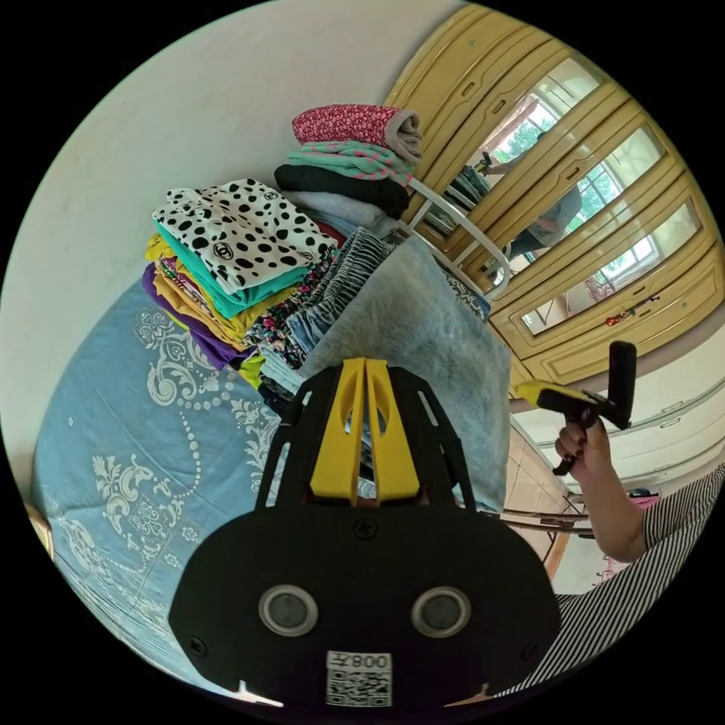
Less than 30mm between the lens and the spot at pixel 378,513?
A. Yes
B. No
B. No

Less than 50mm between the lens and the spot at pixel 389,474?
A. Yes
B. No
B. No

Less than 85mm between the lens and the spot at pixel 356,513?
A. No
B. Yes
B. Yes

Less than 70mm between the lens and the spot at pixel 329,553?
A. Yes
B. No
A. Yes

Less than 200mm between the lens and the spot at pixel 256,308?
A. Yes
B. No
B. No

